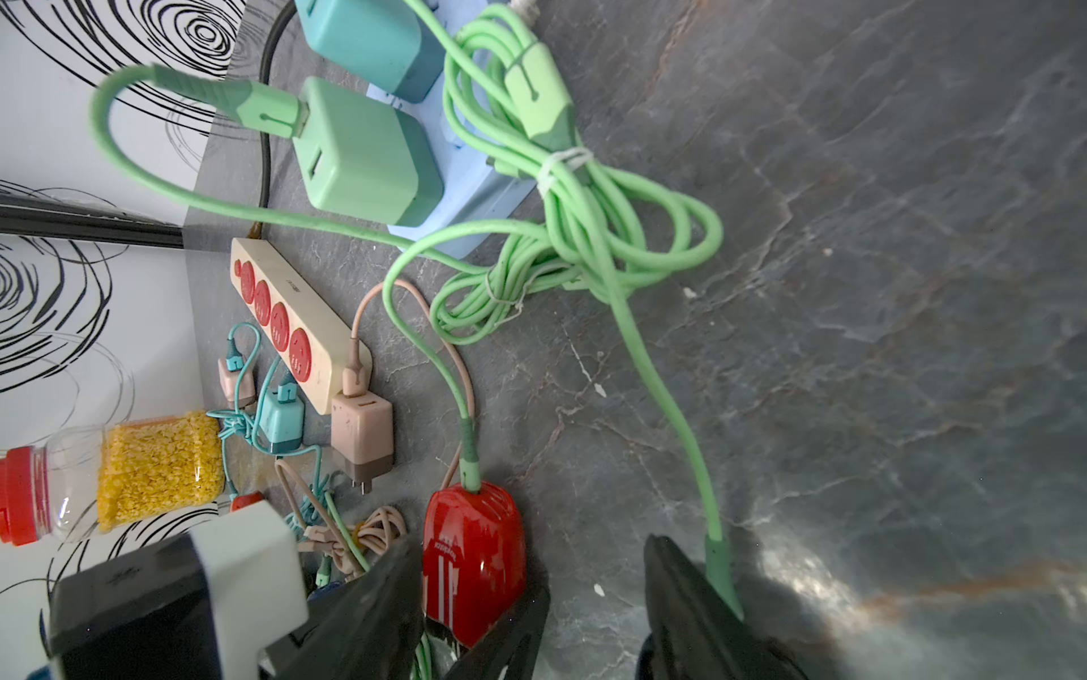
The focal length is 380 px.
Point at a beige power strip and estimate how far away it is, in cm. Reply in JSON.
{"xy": [307, 334], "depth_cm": 27.1}
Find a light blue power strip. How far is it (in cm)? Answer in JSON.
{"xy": [484, 194], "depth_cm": 15.6}
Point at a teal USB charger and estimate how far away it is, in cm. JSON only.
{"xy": [371, 36], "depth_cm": 13.6}
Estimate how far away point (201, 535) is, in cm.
10.6
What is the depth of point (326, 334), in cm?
27.2
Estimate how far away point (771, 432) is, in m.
0.115
